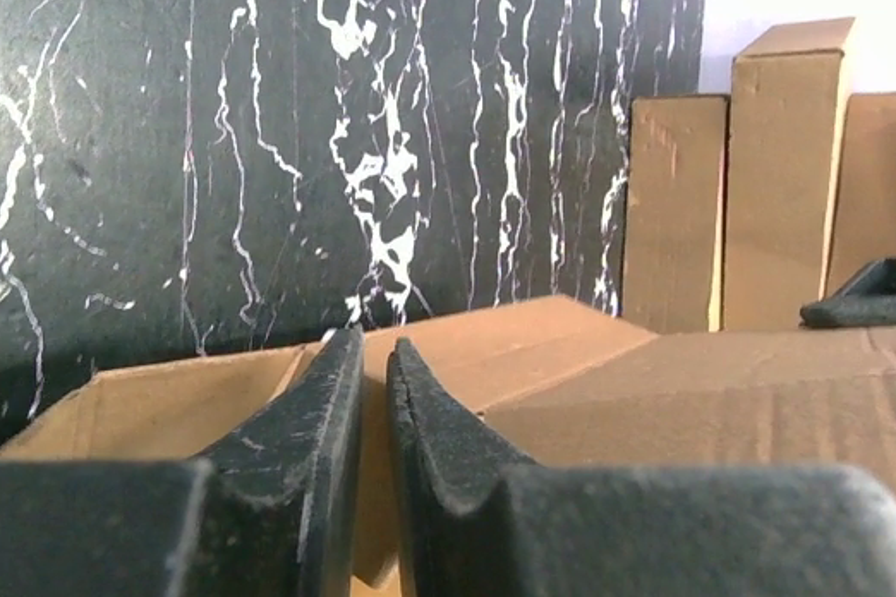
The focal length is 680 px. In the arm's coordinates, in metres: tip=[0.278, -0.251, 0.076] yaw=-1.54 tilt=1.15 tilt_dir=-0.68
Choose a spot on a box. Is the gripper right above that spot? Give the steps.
Box: pixel (792, 72)
Spot straight below the gripper: (192, 320)
Offset right in the image: about 0.381 m
Offset up in the image: about 0.111 m
Image right, in the arm's axes = (cos(yaw), sin(yaw)) = (cos(-1.54), sin(-1.54)) = (0.031, -1.000)
Image up, in the arm's axes = (-sin(yaw), cos(yaw)) = (1.000, 0.031)
Move = offset right * image right + offset up * image up = 0.381 * (0.031, -1.000) + 0.111 * (1.000, 0.031) = (0.123, -0.378) m
Target = tip + move = (0.278, -0.251) + (0.123, -0.378) = (0.401, -0.629) m
Length of the move = sqrt(0.123^2 + (-0.378)^2) = 0.398 m
Lined up (within 0.02 m)? 0.398 >= 0.02, so no
